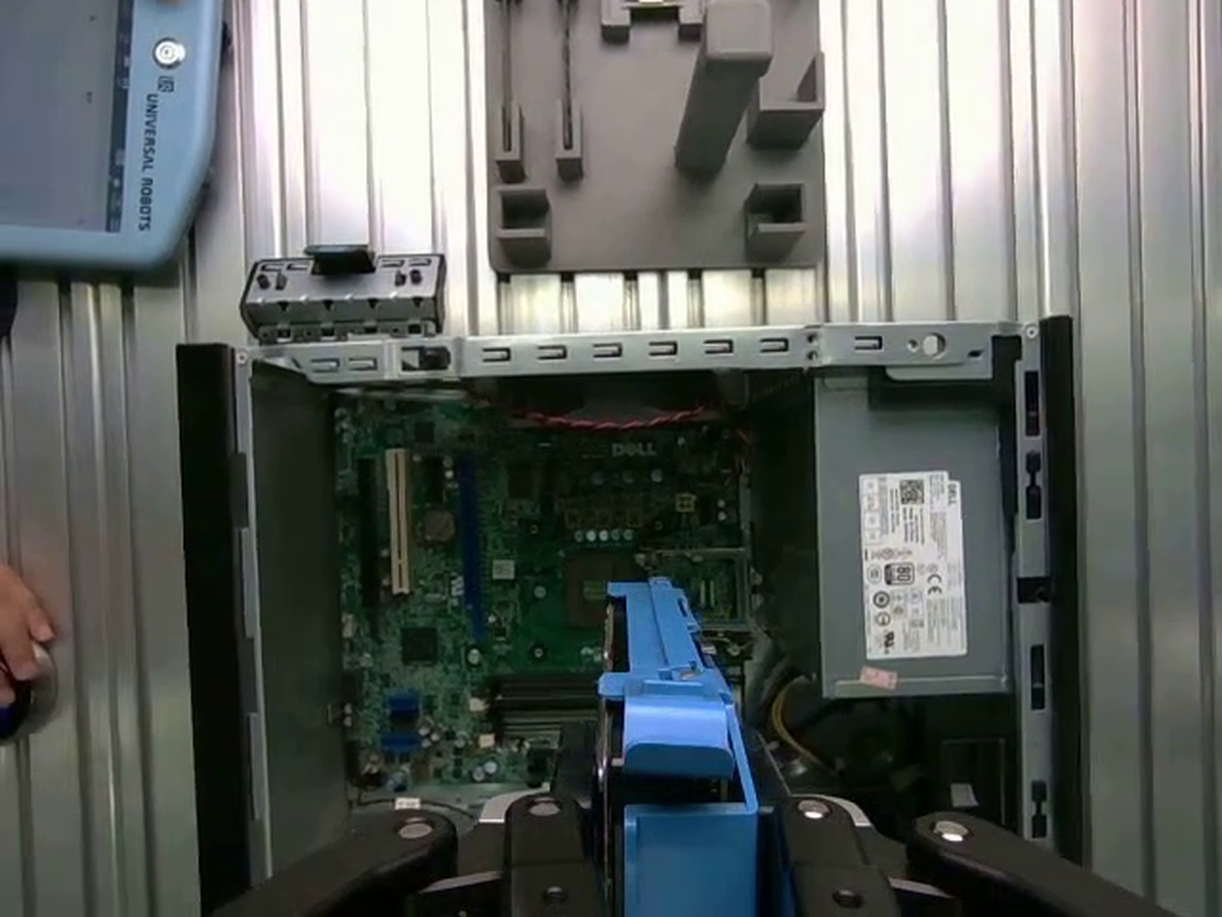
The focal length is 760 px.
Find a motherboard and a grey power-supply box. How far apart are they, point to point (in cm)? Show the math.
Motherboard: pixel (554, 554), depth ≈ 45.4 cm
Grey power-supply box: pixel (913, 554), depth ≈ 31.5 cm
Difference across the image ≈ 16.1 cm
Depth difference = 45.4 − 31.5 = 13.9 cm
Distance = √(difference across the image² + depth difference²) = √(16.1² + 13.9²) = 21.3 cm
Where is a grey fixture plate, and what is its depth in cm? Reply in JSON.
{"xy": [659, 134], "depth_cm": 46.3}
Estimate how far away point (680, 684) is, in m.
0.140
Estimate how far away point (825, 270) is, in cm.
47.3
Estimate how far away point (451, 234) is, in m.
0.473
